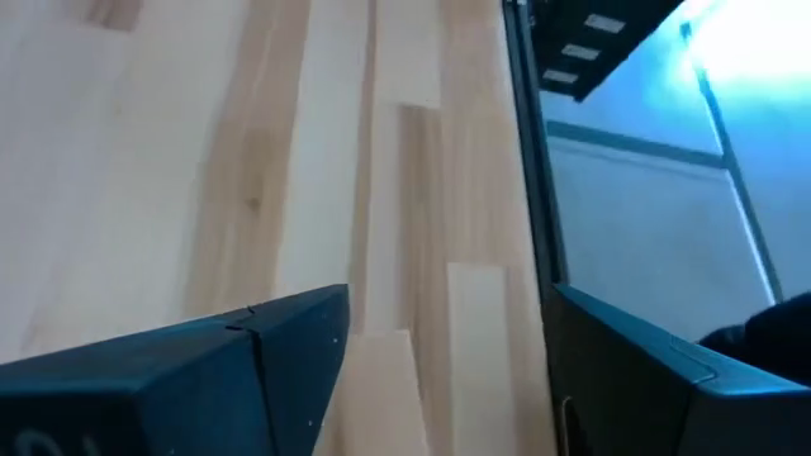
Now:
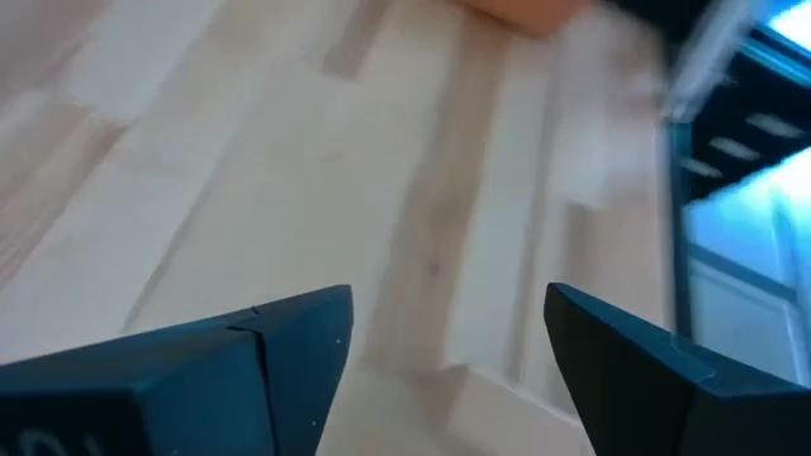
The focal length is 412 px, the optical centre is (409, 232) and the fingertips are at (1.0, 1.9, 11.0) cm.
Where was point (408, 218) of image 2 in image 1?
[217, 157]
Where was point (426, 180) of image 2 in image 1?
[233, 115]
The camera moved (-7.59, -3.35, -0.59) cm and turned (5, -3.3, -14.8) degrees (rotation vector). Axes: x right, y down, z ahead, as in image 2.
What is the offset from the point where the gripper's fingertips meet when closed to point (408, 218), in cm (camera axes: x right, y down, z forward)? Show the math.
Match in image 1: (217, 157)
Lens distortion: small
Without the rotation = (217, 157) rotated by (-5, 3.3, 14.8) degrees = (268, 153)
Disparity in x = 268 - 408 = -140 px
Pixels from centre = 268 - 409 = -141 px
Depth = (focal length * move right - pixels from centre * move ahead) / disparity = (412 * (-7.59) - (-141) * (-0.59)) / (-140) = (-3127.08 - 83.19) / (-140) = -3210.27 / (-140) = 22.9 cm
Right of the camera = (x - centre x) * depth / focal length = (408 - 409) * 22.9 / 412 = -0.1 cm
Down from the camera = (y - centre y) * depth / focal length = (218 - 232) * 22.9 / 412 = -0.8 cm
Offset = (right, down, depth) - fingertips = (-0.1, -0.8, 22.9) - (1.0, 1.9, 11.0) = (-1.1, -2.7, 11.9) cm
Between the fingers? no
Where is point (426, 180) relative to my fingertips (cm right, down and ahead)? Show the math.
Match in image 1: (233, 115)
Lens distortion: small
Without the rotation = (233, 115) rotated by (-5, 3.3, 14.8) degrees = (293, 119)
Disparity in x = 293 - 426 = -133 px
Pixels from centre = 293 - 409 = -116 px
Depth = (focal length * move right - pixels from centre * move ahead) / disparity = (412 * (-7.59) - (-116) * (-0.59)) / (-133) = (-3127.08 - 68.44) / (-133) = -3195.52 / (-133) = 24.0 cm
Right of the camera = (x - centre x) * depth / focal length = (426 - 409) * 24.0 / 412 = 1.0 cm
Down from the camera = (y - centre y) * depth / focal length = (180 - 232) * 24.0 / 412 = -3.0 cm
Offset = (right, down, depth) - fingertips = (1.0, -3.0, 24.0) - (1.0, 1.9, 11.0) = (0.0, -4.9, 13.0) cm
Between the fingers? no
